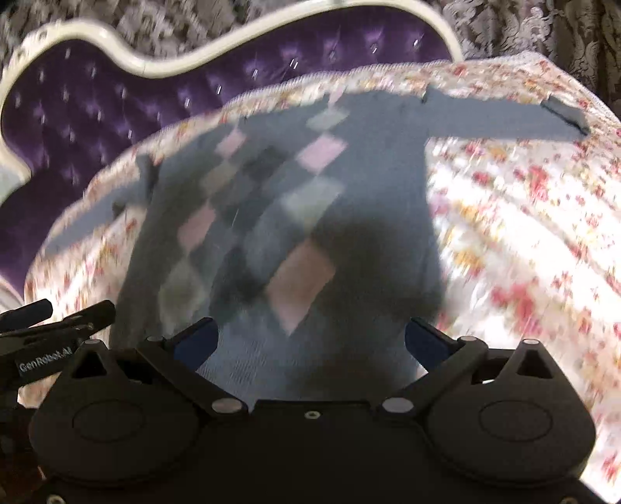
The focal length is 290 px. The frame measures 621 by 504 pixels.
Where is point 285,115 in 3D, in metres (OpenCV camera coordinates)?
(-0.046, -0.230, 0.436)

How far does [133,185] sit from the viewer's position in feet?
1.401

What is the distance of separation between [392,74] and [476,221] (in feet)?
1.267

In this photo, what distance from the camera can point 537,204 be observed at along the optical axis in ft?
0.787

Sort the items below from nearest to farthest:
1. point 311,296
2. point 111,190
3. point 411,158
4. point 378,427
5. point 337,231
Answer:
point 378,427
point 311,296
point 337,231
point 411,158
point 111,190

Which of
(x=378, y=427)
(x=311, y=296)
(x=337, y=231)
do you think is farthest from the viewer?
(x=337, y=231)

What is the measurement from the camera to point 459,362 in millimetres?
73

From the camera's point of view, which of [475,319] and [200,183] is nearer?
[475,319]

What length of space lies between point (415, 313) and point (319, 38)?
57.9 centimetres

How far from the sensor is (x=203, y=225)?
0.322m

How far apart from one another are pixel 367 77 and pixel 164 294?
1.631ft

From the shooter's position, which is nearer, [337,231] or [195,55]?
[337,231]

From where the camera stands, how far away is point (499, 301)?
0.174 meters

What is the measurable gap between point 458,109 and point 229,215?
1.104ft

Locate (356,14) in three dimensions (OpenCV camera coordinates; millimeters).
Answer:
(89, -509, 448)

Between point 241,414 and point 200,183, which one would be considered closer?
point 241,414

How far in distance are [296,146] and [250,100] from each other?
272 mm

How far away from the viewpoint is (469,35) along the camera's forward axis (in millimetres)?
476

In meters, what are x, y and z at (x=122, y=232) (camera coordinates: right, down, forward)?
(-0.296, -0.035, 0.377)

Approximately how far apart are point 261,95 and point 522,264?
566 millimetres

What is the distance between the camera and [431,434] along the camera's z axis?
45mm

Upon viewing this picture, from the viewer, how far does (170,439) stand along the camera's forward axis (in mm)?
43

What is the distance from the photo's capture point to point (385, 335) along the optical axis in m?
0.191
